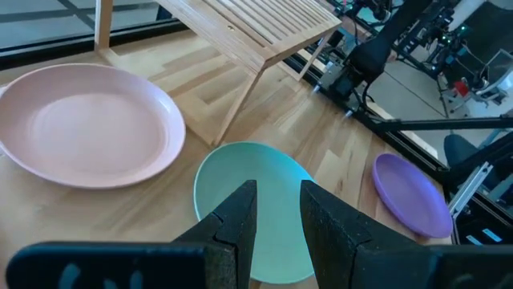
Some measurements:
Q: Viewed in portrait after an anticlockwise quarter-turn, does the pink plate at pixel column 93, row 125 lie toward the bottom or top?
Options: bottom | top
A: bottom
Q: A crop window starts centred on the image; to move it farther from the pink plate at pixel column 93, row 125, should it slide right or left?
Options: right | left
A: right
